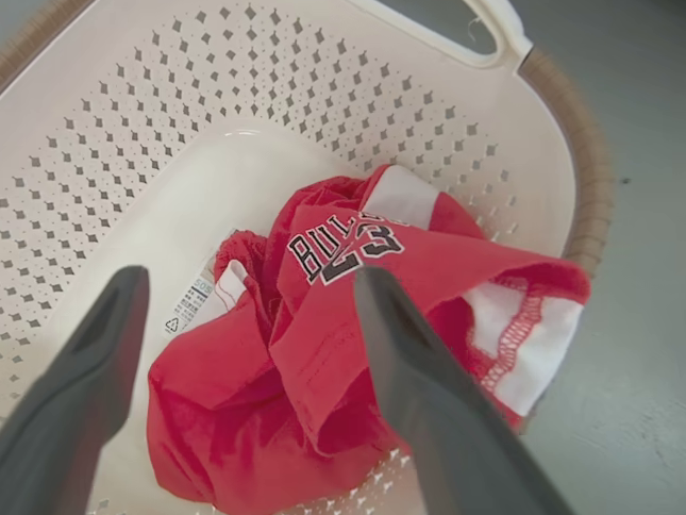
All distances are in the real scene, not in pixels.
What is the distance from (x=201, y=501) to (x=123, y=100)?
0.213 metres

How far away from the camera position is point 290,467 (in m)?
0.231

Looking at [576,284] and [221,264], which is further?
[221,264]

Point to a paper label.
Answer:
(196, 302)

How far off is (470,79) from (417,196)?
6.7 cm

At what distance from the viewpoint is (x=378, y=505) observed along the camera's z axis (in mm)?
206

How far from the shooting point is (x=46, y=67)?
20.3 cm

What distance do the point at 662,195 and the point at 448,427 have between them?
14.75 inches

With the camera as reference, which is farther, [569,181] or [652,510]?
[652,510]

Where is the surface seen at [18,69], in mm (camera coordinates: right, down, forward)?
(-134, -78, 194)

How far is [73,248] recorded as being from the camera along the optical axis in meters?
0.296

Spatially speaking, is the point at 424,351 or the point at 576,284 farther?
the point at 576,284

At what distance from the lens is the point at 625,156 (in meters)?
0.384

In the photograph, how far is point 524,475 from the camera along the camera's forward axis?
0.218ft

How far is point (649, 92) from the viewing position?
1.311 ft

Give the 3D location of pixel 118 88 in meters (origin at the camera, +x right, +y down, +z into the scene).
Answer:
(-0.114, -0.086, 0.248)

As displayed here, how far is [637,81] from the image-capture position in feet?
1.312

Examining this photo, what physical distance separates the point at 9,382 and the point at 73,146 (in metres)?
0.140
